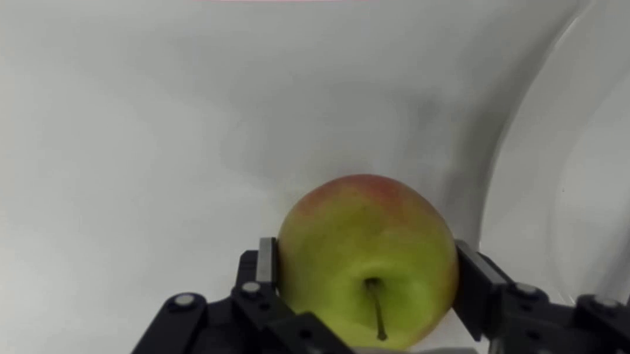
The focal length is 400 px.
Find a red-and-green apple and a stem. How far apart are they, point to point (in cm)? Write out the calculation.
Red-and-green apple: pixel (365, 234), depth: about 13.5 cm
Stem: pixel (378, 310), depth: about 13.9 cm
Offset across the image: about 2.7 cm
Depth offset = 13.9 - 13.5 = 0.4 cm
Straight-line distance = sqrt(offset across the image^2 + depth offset^2) = sqrt(2.7^2 + 0.4^2) = 2.7 cm
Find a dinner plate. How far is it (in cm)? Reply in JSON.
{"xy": [525, 205], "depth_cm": 18.4}
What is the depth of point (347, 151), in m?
0.182
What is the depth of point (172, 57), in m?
0.163
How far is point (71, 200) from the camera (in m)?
0.179
